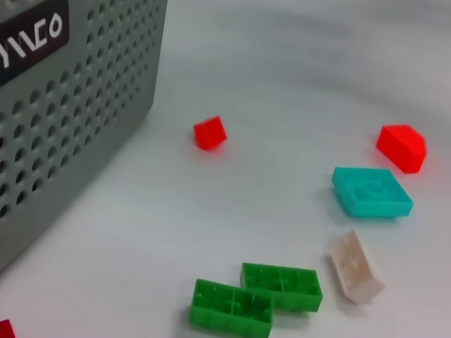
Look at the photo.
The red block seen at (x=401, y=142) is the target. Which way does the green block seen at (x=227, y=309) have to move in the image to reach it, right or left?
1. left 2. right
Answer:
2.
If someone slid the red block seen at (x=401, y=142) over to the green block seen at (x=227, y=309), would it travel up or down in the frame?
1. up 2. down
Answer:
2.
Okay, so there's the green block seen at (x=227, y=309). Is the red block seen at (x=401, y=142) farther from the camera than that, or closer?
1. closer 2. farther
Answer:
2.
